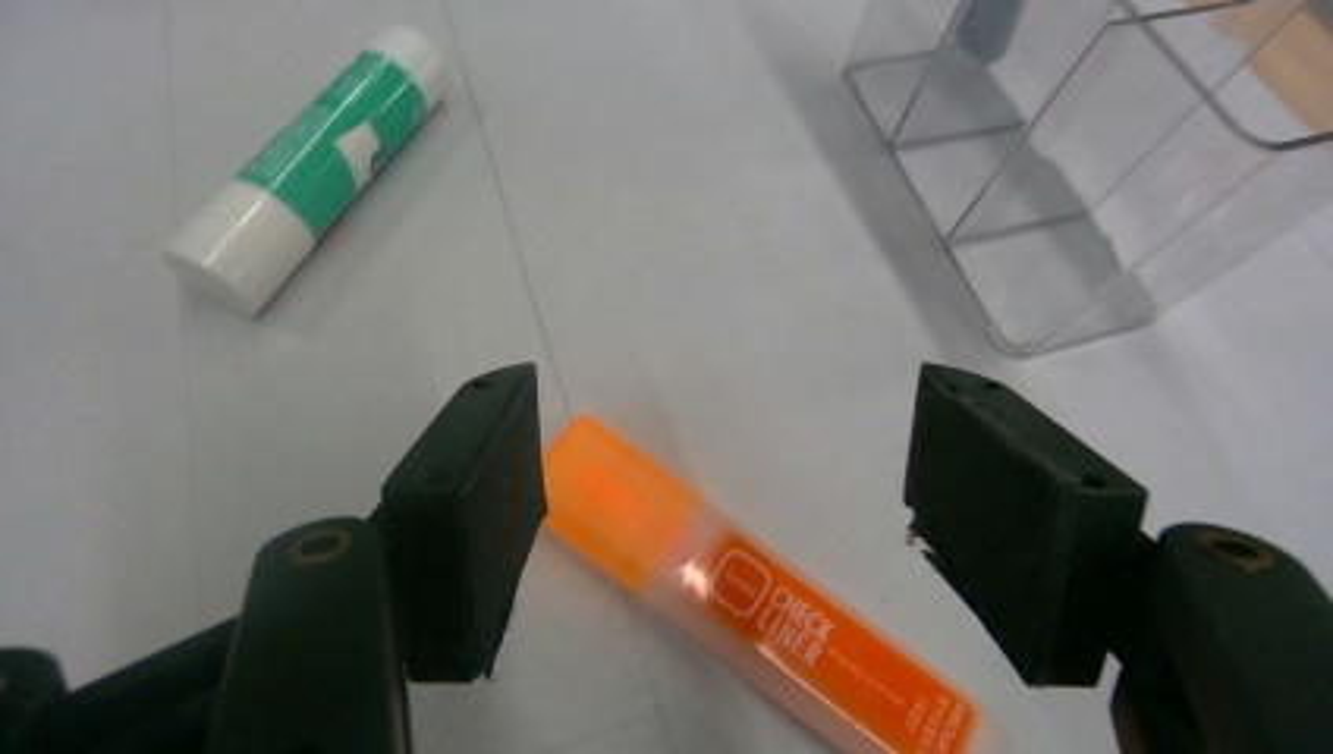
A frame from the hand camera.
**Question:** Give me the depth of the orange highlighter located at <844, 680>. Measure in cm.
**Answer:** Somewhere near 14.3 cm.

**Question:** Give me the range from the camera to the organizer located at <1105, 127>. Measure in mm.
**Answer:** It's roughly 149 mm from the lens.

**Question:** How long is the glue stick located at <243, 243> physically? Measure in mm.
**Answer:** Estimated 96 mm.

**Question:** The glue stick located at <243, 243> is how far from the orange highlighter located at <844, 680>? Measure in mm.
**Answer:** approx 175 mm

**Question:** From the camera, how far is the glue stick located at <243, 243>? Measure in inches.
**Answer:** It's 6.7 in away.

